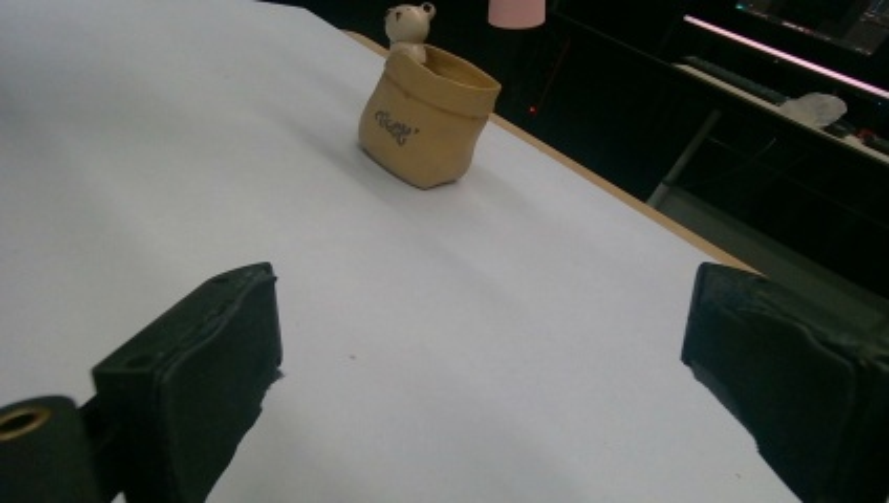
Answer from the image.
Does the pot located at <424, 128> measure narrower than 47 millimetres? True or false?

False.

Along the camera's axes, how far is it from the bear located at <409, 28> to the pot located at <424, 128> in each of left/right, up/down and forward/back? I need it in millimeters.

Right by 9 millimetres, down by 59 millimetres and forward by 12 millimetres.

